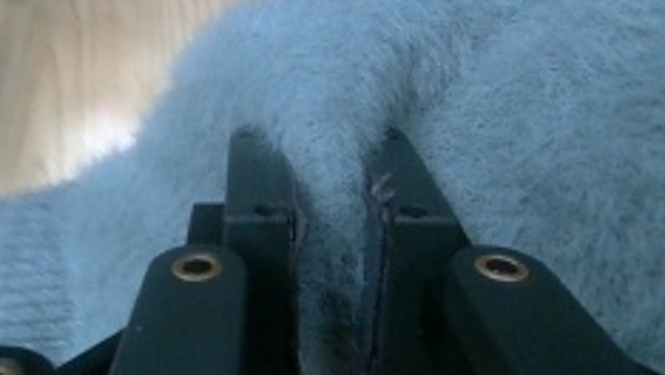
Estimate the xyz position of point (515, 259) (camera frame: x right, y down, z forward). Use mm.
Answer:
(22, 8, 78)

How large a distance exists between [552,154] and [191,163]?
0.216 ft

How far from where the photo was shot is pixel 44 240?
146 millimetres

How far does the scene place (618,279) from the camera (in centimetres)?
11.0

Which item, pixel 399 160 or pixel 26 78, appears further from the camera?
pixel 26 78

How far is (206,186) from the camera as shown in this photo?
4.55 inches

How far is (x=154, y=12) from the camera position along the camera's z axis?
0.715 ft

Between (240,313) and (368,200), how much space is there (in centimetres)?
3.2

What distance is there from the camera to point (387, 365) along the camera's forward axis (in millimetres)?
85

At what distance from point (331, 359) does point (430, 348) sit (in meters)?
0.02

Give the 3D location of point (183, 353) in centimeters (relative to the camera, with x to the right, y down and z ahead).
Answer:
(-1.4, 1.6, 5.8)

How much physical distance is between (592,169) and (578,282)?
0.02 m

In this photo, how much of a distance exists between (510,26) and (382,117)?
5.2cm

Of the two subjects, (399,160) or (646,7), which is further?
(646,7)

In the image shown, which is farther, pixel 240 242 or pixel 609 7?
pixel 609 7

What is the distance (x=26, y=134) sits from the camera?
0.20 metres

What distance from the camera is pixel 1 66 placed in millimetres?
209

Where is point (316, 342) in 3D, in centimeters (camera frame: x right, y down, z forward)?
(-0.3, 2.2, 9.2)

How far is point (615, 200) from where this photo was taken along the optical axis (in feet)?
0.36

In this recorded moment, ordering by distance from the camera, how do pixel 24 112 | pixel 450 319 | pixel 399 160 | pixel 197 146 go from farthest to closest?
pixel 24 112 → pixel 197 146 → pixel 399 160 → pixel 450 319

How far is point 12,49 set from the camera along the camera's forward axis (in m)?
0.21

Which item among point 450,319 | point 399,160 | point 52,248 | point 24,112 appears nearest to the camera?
point 450,319

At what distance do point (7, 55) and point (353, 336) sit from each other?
185 millimetres
